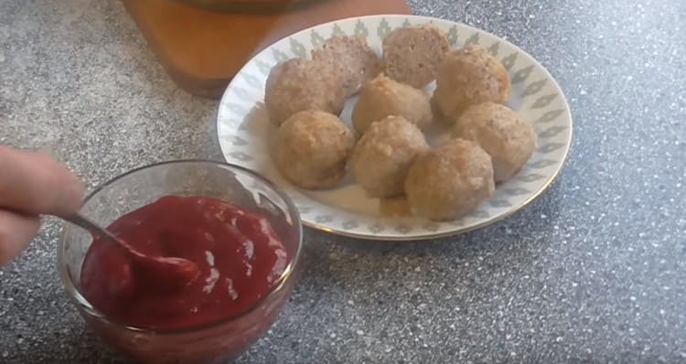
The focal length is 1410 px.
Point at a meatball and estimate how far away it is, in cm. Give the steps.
Pixel: (449, 180)
Endpoints: (410, 203), (489, 158)
Size in the image = √((489 − 410)² + (203 − 158)²) = 91 px
Physical size ≈ 4.7 cm
Distance from the camera = focal length × physical size / size in the image = 1410 × 4.7 / 91 = 72.8 cm
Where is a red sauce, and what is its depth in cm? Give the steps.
Pixel: (195, 240)
Endpoints: (81, 282), (283, 247)
Size in the image = √((283 − 81)² + (282 − 247)²) = 205 px
Physical size ≈ 9.5 cm
Distance from the camera = focal length × physical size / size in the image = 1410 × 9.5 / 205 = 65.3 cm
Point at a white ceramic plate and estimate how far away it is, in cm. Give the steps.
Pixel: (351, 197)
Endpoints: (217, 128), (571, 136)
Size in the image = √((571 − 217)² + (136 − 128)²) = 354 px
Physical size ≈ 19.9 cm
Distance from the camera = focal length × physical size / size in the image = 1410 × 19.9 / 354 = 79.3 cm
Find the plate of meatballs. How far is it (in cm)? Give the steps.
Pixel: (398, 127)
Endpoints: (217, 116), (571, 138)
Size in the image = √((571 − 217)² + (138 − 116)²) = 355 px
Physical size ≈ 19.5 cm
Distance from the camera = focal length × physical size / size in the image = 1410 × 19.5 / 355 = 77.5 cm
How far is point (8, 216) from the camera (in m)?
0.596
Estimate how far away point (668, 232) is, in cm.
75.3
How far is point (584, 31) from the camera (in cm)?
90.7
